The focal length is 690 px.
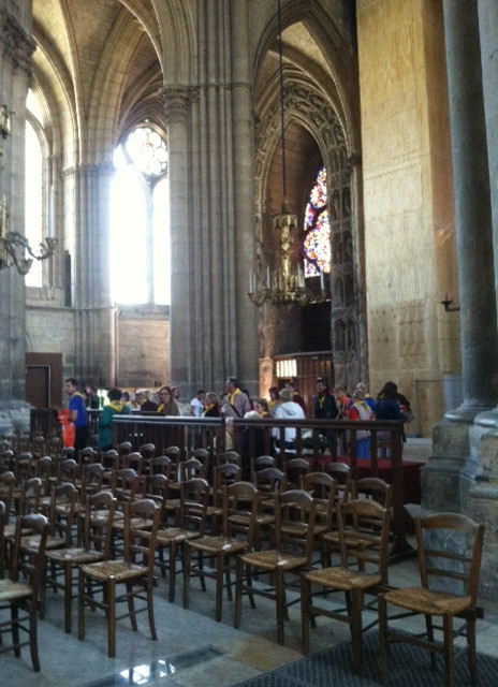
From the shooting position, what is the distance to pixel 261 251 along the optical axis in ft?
95.5

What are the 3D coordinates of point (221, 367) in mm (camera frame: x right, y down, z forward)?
(-608, 536, 15250)

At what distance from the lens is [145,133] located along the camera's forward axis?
28531mm

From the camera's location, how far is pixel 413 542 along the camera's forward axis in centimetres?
643

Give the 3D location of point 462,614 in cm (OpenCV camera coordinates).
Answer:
(109, 139, 353)

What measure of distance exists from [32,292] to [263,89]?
461 inches

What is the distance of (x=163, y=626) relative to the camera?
14.7 feet

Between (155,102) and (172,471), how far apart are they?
891 inches

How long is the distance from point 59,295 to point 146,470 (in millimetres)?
15985

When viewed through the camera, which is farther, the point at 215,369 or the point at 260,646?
the point at 215,369

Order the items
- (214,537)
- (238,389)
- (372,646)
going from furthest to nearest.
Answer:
(238,389) > (214,537) > (372,646)

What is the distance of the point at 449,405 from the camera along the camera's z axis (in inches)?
571

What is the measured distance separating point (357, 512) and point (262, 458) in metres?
2.35

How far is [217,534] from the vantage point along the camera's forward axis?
6.11m

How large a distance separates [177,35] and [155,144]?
12970 mm

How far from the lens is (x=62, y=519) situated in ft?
25.5

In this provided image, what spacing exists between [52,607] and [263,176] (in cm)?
2649

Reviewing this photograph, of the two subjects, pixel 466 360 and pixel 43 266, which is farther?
pixel 43 266

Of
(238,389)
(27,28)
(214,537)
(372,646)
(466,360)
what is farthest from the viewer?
(27,28)

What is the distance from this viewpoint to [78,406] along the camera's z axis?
10.5 m

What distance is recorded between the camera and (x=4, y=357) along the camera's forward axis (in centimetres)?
1283

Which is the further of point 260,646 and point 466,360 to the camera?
point 466,360

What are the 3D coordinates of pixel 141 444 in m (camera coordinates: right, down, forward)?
(-1.52, 1.43, 9.69)
